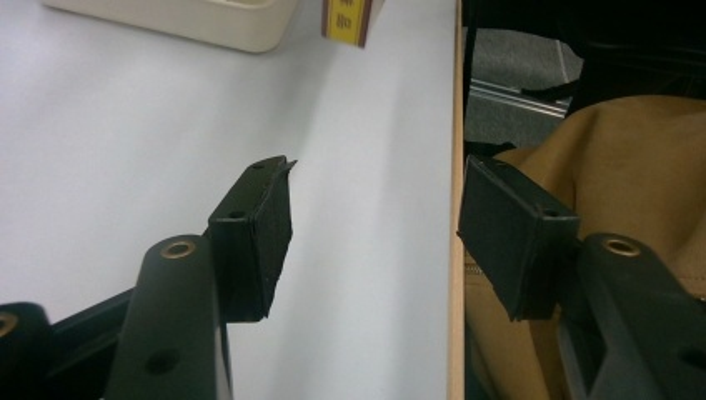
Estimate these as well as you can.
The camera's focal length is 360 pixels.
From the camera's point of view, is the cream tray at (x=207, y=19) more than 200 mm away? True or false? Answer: True
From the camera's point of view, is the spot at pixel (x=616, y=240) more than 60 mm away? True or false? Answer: True
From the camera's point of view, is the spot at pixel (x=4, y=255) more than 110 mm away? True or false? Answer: True
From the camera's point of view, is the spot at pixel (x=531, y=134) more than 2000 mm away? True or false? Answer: False
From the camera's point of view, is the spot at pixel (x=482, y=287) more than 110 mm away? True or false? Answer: True
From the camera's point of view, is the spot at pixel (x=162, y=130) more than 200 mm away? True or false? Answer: True
